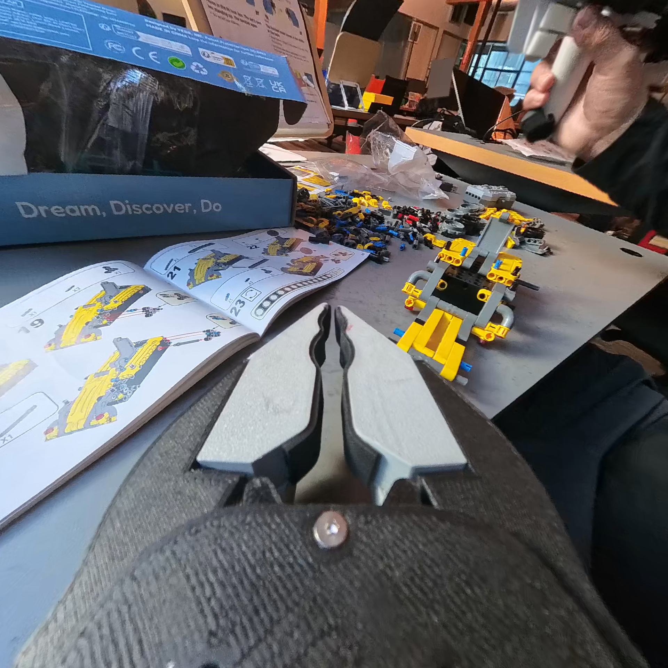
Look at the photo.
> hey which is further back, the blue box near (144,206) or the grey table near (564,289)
the grey table
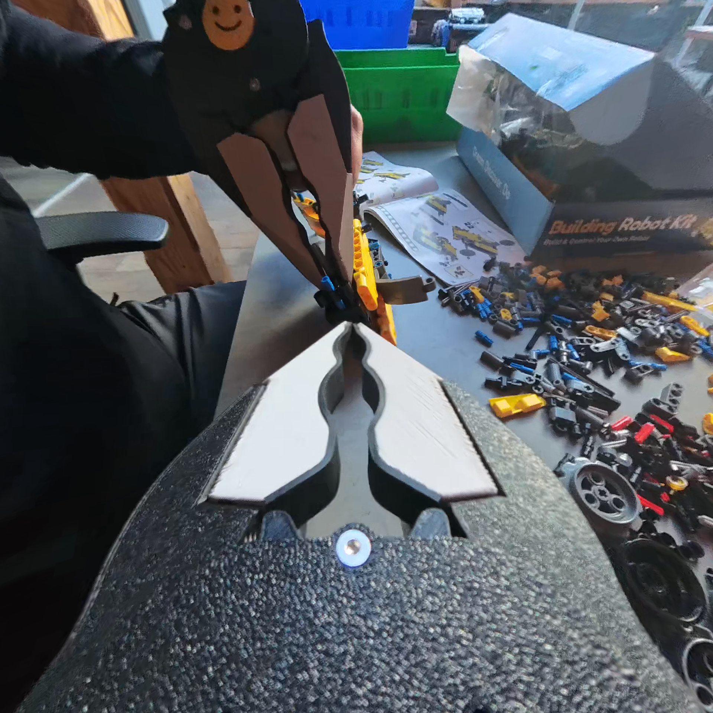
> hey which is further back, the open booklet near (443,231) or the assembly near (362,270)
the open booklet
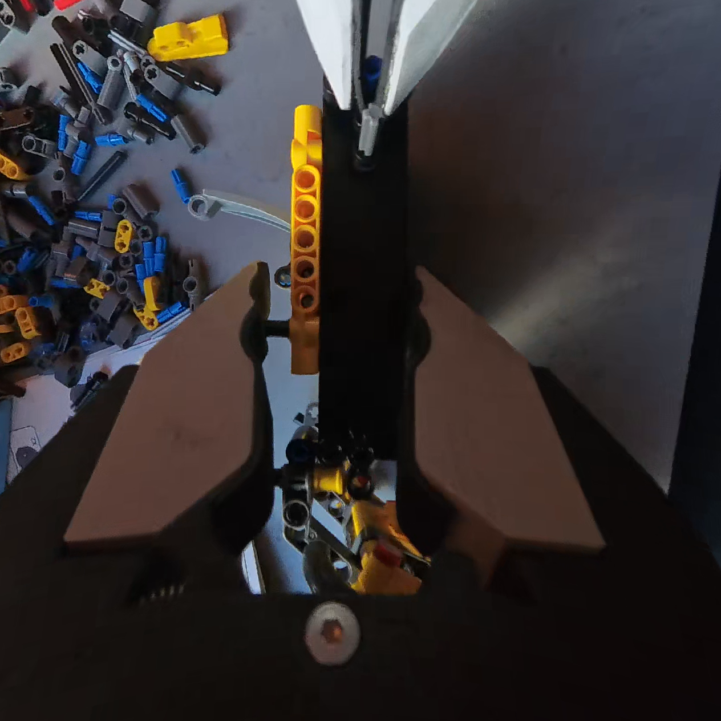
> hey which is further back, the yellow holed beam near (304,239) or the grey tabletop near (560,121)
the grey tabletop
